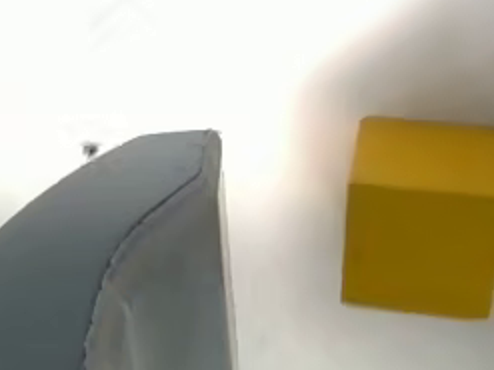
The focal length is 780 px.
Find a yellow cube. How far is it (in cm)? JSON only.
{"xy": [429, 191], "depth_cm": 19.3}
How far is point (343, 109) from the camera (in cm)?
23.0
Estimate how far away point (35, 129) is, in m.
0.26
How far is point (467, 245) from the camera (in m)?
0.20
